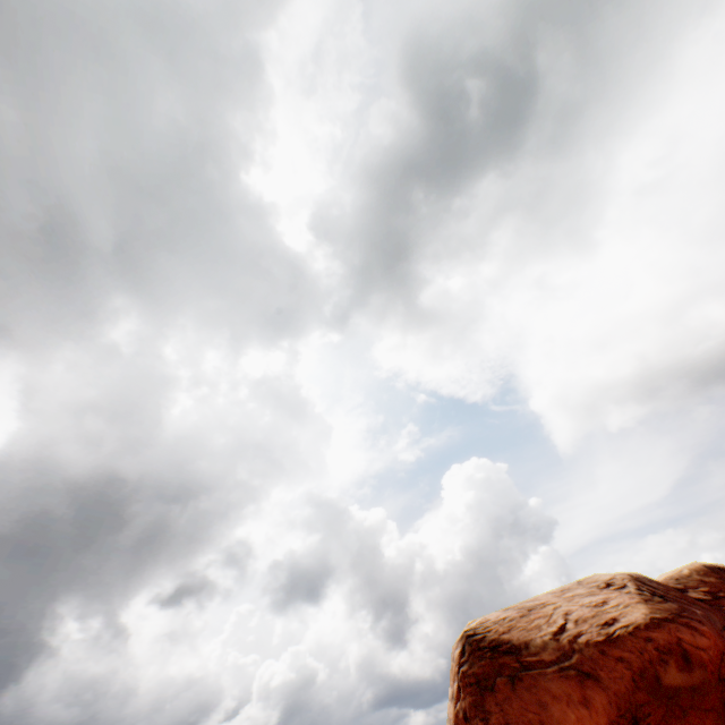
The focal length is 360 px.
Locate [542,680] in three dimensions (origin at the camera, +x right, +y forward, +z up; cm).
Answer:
(632, 1275, -1118)

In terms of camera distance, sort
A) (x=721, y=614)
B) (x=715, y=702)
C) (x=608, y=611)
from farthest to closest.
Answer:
(x=721, y=614)
(x=608, y=611)
(x=715, y=702)

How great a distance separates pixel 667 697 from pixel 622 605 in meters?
3.07

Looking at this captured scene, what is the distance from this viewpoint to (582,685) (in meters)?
12.2

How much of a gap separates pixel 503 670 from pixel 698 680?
6.18 m

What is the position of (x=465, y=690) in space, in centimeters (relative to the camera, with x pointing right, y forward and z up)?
(401, 1420, -1284)

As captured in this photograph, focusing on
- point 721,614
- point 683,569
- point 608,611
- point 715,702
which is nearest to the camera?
point 715,702

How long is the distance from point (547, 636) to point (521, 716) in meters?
2.84

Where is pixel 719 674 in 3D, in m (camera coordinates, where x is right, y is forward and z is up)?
(12.37, 12.55, -10.80)

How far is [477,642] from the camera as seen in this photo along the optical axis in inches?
589

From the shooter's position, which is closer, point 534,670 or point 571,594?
point 534,670

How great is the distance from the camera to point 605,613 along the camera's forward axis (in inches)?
566

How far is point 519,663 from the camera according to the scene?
1357cm

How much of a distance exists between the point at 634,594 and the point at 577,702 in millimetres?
5914

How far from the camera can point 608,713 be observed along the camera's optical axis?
11672 mm

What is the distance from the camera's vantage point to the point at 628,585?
53.8 ft

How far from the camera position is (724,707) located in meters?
12.0

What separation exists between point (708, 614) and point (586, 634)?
6.32 m

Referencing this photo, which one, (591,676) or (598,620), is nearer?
(591,676)

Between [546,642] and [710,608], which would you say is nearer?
[546,642]

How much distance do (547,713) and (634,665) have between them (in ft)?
10.9

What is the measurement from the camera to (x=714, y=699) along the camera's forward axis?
39.1ft

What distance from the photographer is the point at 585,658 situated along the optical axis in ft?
42.0
